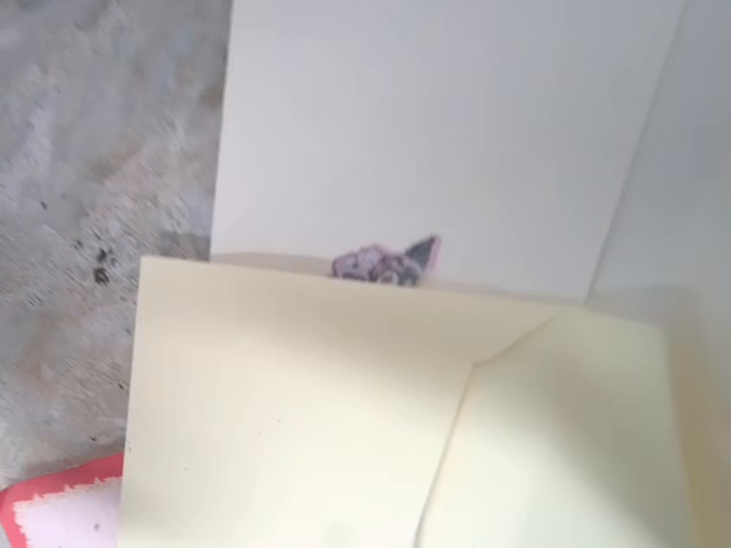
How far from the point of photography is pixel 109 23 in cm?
18.4

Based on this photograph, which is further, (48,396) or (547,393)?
(48,396)

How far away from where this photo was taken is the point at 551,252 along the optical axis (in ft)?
0.53

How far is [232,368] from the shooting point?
17.0cm

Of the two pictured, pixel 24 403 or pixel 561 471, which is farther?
pixel 24 403

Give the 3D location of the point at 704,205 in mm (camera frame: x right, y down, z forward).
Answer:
(66, -11, 158)

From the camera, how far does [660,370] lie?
0.516 ft

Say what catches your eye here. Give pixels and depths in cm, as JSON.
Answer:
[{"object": "off-white envelope", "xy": [442, 44], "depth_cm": 16.8}]

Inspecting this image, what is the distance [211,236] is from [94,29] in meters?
0.08

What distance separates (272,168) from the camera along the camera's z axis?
0.17 metres

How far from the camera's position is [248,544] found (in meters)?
0.17

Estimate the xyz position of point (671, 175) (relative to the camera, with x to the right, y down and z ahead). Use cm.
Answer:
(6.0, -1.7, 15.9)

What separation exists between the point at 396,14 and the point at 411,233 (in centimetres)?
5.1

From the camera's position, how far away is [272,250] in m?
0.17

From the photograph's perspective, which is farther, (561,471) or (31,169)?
(31,169)

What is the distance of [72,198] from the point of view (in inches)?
7.24

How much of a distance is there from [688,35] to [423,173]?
0.05 metres

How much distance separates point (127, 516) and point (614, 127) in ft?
0.54
